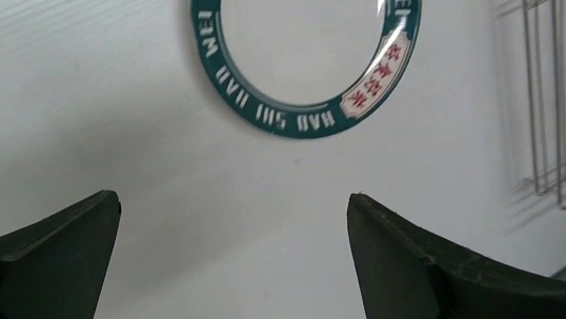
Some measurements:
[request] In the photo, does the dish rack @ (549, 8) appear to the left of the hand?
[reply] No.
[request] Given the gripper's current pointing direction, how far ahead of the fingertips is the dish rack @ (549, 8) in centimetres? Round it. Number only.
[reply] 28
